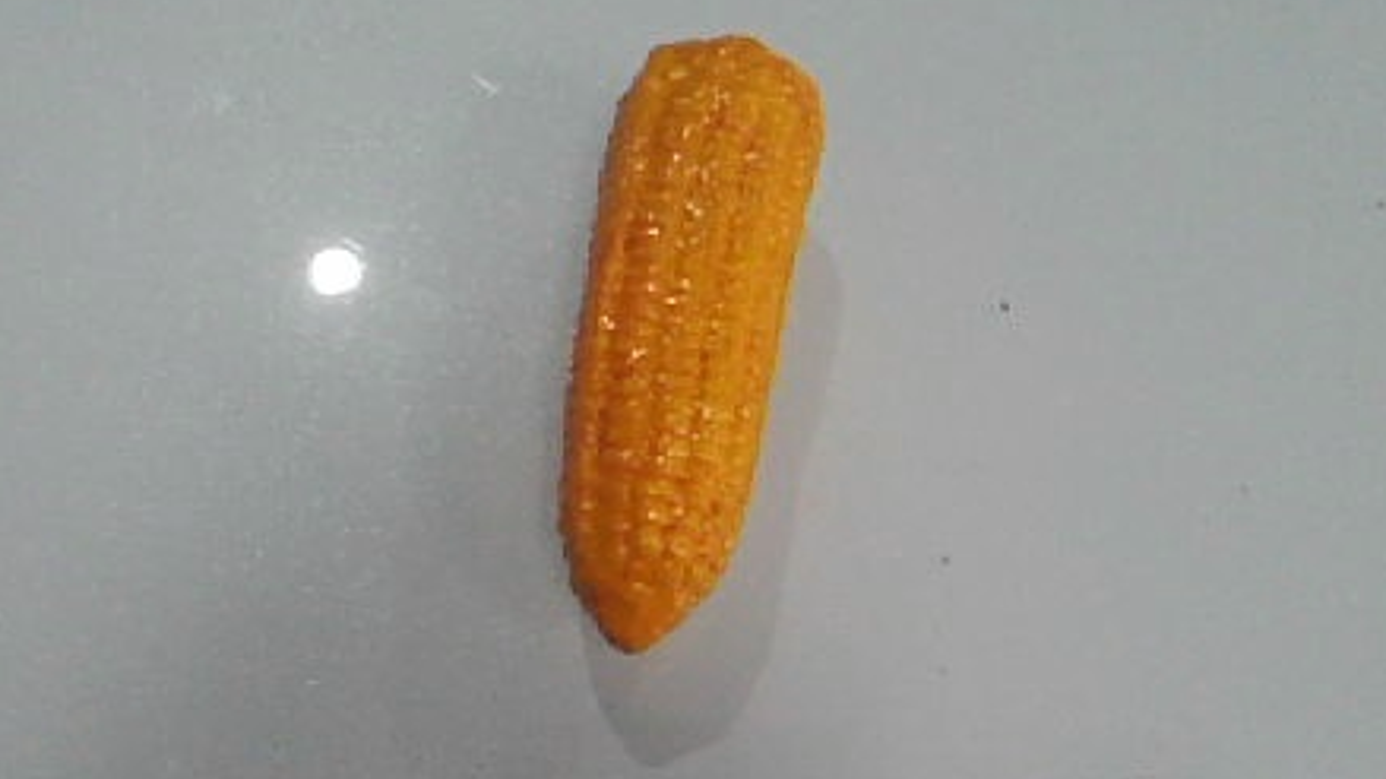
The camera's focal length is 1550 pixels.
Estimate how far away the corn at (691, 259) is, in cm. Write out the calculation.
Real span ≈ 13.3 cm
Edge pixels: (613, 641), (737, 39)
Span in pixels = sqrt((737 - 613)^2 + (641 - 39)^2) = 615 px
Depth = focal length * real span / span in pixels = 1550 * 13.3 / 615 = 33.5 cm
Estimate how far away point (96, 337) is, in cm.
35.7
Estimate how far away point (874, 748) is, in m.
0.319
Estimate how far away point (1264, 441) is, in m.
0.346
